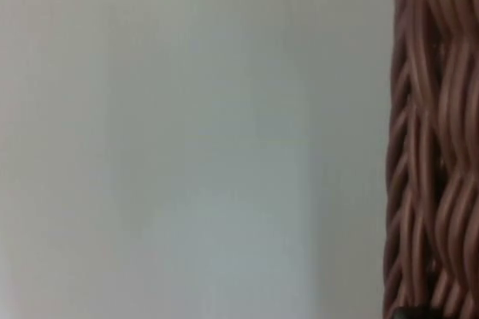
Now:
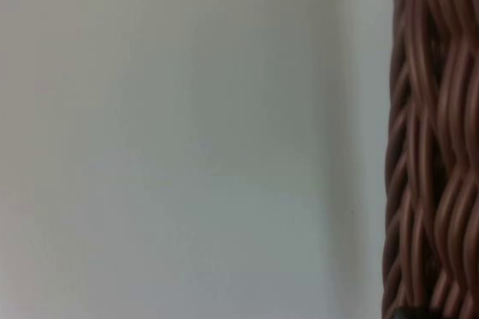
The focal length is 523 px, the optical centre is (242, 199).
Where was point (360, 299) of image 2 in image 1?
out of view
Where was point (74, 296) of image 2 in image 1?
out of view
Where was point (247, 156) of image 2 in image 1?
[138, 189]
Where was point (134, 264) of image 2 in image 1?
out of view
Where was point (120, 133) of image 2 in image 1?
out of view
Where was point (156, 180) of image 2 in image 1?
out of view
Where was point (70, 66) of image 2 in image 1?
out of view
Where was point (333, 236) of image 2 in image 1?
[263, 286]
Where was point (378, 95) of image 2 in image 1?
[320, 95]
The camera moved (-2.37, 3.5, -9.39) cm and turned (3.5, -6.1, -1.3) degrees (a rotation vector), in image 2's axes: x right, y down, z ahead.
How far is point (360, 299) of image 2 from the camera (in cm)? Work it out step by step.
Same point in image 1: out of view, so can't triangulate
Estimated depth ≈ 36.1 cm
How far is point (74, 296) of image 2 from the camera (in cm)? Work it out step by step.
Same point in image 1: out of view, so can't triangulate
Estimated depth ≈ 29.4 cm
